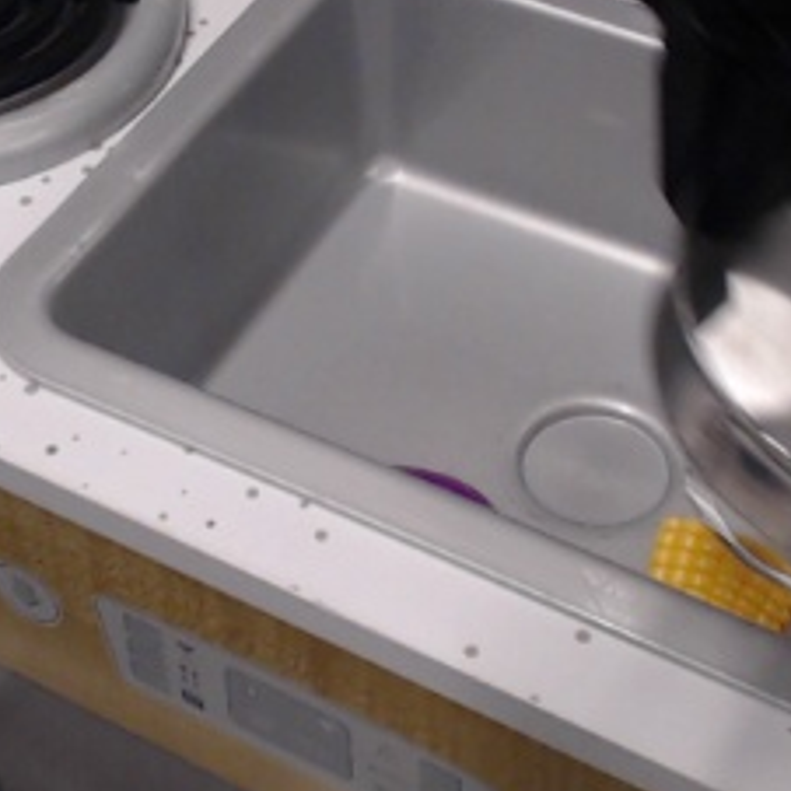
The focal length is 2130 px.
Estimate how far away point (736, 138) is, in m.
0.438
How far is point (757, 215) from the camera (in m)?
0.420
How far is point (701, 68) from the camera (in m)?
0.410
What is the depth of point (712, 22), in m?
0.408
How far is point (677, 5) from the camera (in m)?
0.409
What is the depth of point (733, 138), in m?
0.436
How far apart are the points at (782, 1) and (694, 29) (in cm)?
2.4
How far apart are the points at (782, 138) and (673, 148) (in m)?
0.032
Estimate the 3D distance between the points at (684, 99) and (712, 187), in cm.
3.2
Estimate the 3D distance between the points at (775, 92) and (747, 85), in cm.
3.3
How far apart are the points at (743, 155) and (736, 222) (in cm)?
1.8
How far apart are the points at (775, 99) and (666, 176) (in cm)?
4.3
